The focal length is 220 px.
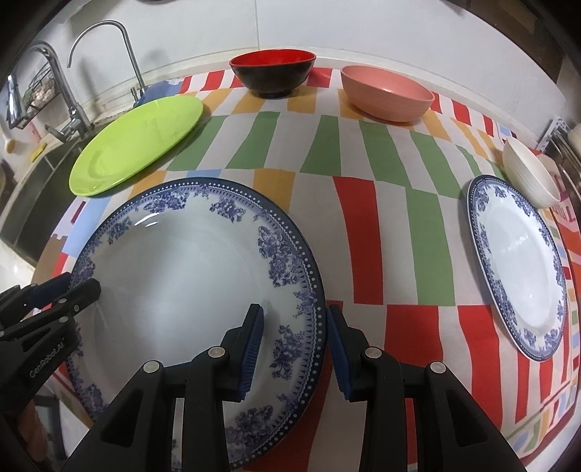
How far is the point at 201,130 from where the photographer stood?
215 mm

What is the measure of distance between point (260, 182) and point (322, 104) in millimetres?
164

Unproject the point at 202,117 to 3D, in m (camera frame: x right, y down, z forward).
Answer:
(-0.117, -0.170, 0.233)

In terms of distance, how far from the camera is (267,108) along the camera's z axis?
9.22 inches

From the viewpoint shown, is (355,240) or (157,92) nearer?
(355,240)

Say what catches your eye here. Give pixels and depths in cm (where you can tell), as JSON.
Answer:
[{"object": "green plate", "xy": [138, 141], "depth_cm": 21.0}, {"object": "red-and-black bowl", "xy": [272, 72], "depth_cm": 19.6}, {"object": "pink bowl", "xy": [386, 94], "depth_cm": 17.3}, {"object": "white bowl", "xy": [530, 174]}]

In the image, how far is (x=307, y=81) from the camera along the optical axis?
0.910 ft

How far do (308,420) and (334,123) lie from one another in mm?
263

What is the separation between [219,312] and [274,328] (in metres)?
0.04

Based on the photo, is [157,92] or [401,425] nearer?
[401,425]

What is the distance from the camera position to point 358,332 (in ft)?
0.29

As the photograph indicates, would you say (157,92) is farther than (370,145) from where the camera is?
Yes

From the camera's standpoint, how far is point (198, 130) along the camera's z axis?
216mm

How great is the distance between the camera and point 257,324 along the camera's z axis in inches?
3.87

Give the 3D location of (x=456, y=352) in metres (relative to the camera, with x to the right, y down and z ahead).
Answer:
(0.107, 0.067, 0.106)

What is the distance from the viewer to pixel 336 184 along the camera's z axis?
17.0cm

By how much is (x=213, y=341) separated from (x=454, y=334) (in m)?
0.15

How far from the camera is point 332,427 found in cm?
9.1
